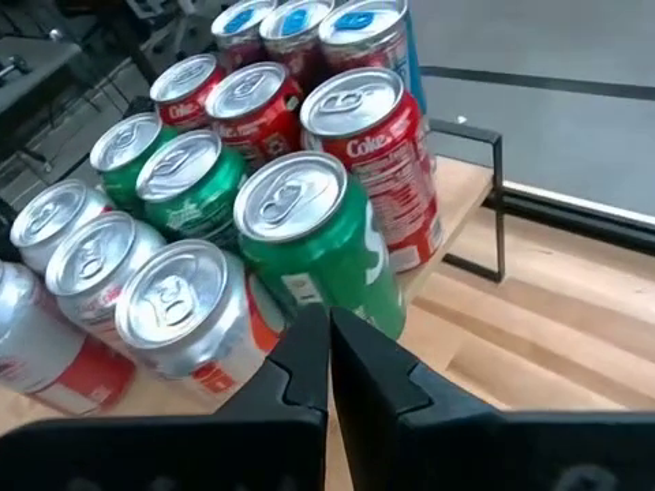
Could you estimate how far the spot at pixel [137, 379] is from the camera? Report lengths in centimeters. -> It's 31.5 cm away.
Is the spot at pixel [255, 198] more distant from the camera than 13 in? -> no
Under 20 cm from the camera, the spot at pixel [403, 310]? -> no
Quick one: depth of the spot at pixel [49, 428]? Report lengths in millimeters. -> It's about 33 mm away.
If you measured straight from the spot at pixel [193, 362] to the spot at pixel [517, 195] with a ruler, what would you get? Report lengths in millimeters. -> Roughly 407 mm.
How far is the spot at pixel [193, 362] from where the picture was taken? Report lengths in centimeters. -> About 17.5 cm from the camera.
